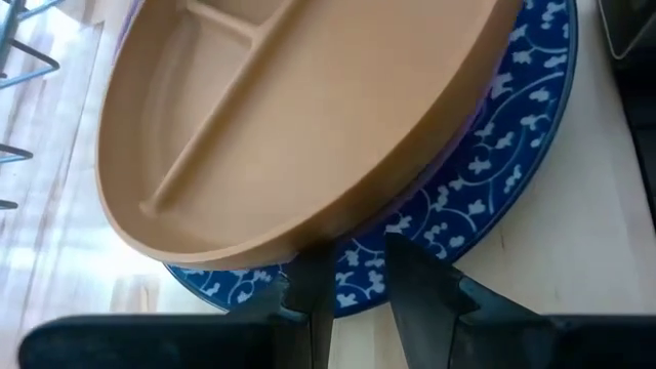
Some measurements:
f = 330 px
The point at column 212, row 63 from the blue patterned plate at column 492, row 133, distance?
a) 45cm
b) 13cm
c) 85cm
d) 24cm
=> b
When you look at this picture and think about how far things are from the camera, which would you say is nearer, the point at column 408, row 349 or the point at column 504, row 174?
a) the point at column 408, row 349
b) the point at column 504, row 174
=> a
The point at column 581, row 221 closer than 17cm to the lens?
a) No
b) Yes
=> b
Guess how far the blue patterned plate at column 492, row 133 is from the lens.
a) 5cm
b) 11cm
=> b
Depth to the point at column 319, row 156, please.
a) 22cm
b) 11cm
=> b
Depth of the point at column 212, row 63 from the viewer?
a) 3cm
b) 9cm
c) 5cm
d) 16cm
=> d
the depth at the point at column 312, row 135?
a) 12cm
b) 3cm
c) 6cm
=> a
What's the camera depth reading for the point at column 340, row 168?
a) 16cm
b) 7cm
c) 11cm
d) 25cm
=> c
